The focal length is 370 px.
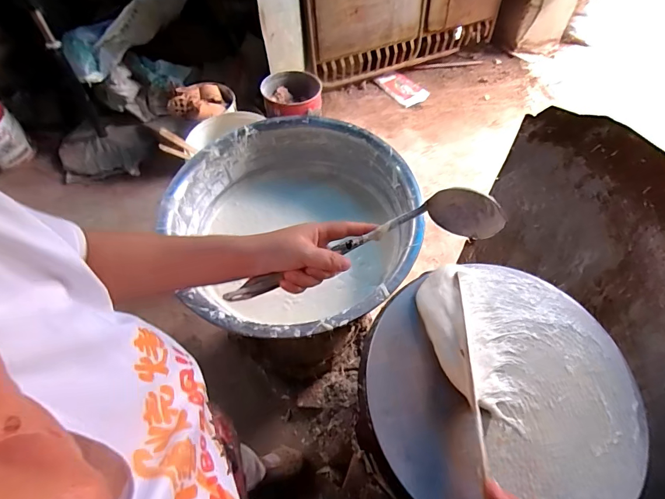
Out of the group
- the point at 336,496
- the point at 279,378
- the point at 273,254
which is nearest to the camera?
the point at 273,254

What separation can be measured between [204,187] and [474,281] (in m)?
0.687

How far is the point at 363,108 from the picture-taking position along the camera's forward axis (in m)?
2.498

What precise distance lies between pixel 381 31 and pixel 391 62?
12.19 inches

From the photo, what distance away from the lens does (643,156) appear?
0.616 m

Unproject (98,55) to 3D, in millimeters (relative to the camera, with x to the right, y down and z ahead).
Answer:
(-1308, -1095, 2232)

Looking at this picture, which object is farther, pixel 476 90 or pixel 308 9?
pixel 476 90

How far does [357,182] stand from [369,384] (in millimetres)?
637

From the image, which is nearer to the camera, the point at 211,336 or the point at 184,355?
the point at 184,355

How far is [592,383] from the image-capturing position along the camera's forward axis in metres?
0.495

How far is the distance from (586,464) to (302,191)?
87.1 cm

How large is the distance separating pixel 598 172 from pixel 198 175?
0.885 meters

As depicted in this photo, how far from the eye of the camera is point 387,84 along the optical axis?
2546 millimetres

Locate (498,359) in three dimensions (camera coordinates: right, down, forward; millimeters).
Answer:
(234, 155, 511)

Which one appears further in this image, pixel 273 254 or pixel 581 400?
pixel 581 400

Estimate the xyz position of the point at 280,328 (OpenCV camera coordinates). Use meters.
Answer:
(-0.091, 0.143, 0.696)

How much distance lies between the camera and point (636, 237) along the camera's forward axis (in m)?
0.671

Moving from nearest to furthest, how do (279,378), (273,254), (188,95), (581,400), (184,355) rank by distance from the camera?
(184,355)
(273,254)
(581,400)
(279,378)
(188,95)

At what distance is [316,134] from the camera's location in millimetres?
988

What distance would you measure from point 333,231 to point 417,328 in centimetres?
21.6

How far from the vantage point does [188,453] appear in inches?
11.53

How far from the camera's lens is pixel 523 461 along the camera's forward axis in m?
0.448

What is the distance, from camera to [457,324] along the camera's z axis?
52.9 cm
